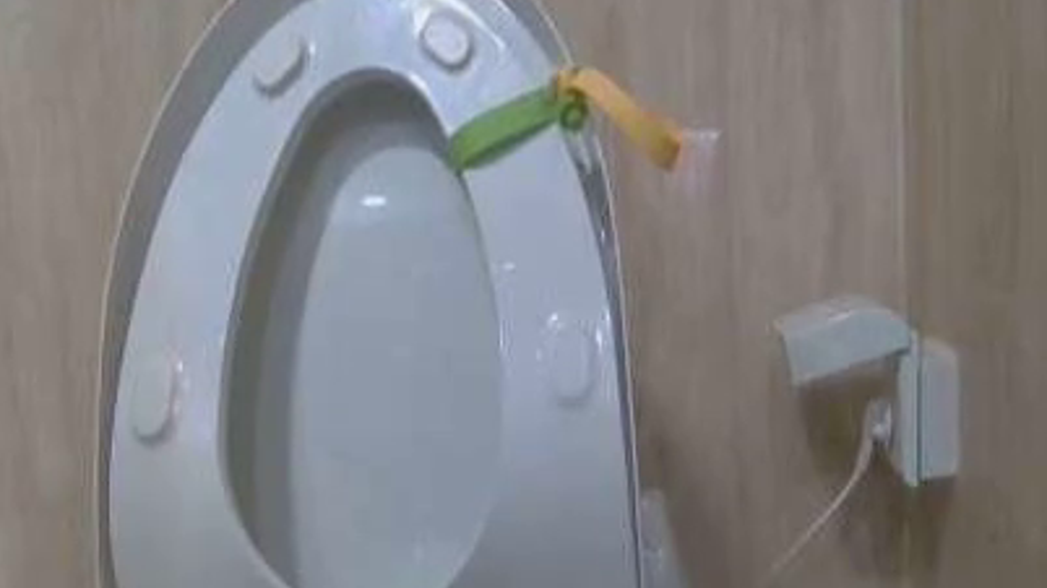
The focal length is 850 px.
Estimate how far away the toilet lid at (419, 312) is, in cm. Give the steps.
Actual size: about 37.0 cm
Endpoints: (105, 319), (618, 308)
Apparent size = sqrt((618 - 105)^2 + (319 - 308)^2) = 513 px
Depth = focal length * actual size / apparent size = 850 * 37.0 / 513 = 61.3 cm
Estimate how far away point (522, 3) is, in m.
0.63
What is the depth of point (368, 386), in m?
0.65
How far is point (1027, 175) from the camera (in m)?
0.62
